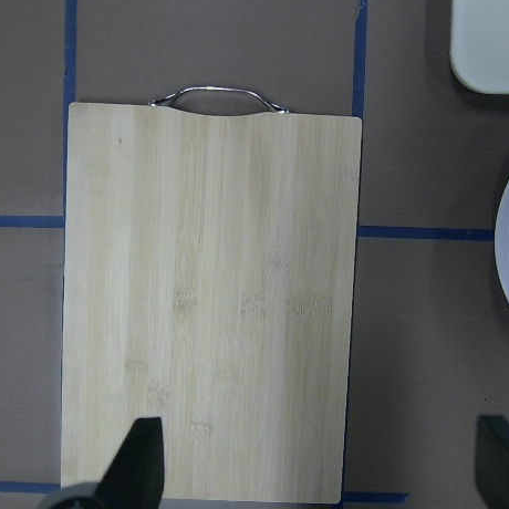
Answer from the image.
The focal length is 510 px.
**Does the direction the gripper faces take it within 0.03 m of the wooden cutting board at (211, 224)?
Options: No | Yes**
No

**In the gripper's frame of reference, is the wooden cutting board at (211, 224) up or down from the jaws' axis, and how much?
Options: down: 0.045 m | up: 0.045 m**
up: 0.045 m

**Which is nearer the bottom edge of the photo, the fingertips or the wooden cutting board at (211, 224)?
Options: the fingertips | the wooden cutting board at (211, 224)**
the fingertips

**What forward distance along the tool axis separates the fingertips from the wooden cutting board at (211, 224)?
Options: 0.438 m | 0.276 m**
0.276 m

